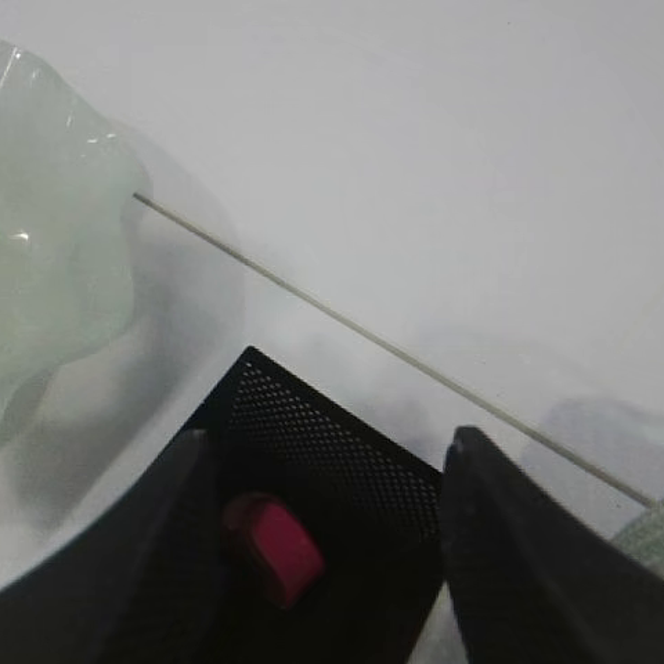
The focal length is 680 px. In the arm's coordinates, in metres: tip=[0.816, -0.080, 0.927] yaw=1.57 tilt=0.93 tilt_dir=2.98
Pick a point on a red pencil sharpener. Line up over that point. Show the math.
Red pencil sharpener: pixel (277, 549)
Where the gripper would land: (250, 545)
Offset right in the picture ≈ 0.009 m
Offset up in the picture ≈ -0.002 m
Picture right, in the arm's axes = (cos(yaw), sin(yaw)) = (cos(1.57), sin(1.57)) = (0.001, 1.000)
Picture up, in the arm's axes = (-sin(yaw), cos(yaw)) = (-1.000, 0.001)
Move = offset right × picture right + offset up × picture up = 0.009 × (0.001, 1.000) + (-0.002) × (-1.000, 0.001) = (0.002, 0.009) m
Goal = tip + move = (0.816, -0.080) + (0.002, 0.009) = (0.818, -0.071) m
Distance to move = √(0.002² + 0.009²) = 0.009 m
Lined up to begin with (within 0.02 m)? 0.009 < 0.02, so yes
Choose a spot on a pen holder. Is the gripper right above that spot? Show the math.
Pen holder: pixel (358, 477)
Where the gripper would land: (250, 545)
Offset right in the picture ≈ 0.024 m
Offset up in the picture ≈ 0.011 m
Picture right, in the arm's axes = (cos(yaw), sin(yaw)) = (cos(1.57), sin(1.57)) = (0.001, 1.000)
Picture up, in the arm's axes = (-sin(yaw), cos(yaw)) = (-1.000, 0.001)
Move = offset right × picture right + offset up × picture up = 0.024 × (0.001, 1.000) + 0.011 × (-1.000, 0.001) = (-0.011, 0.024) m
Goal = tip + move = (0.816, -0.080) + (-0.011, 0.024) = (0.805, -0.056) m
Distance to move = √((-0.011)² + 0.024²) = 0.026 m
Lined up (within 0.02 m)? 0.026 ≥ 0.02, so no
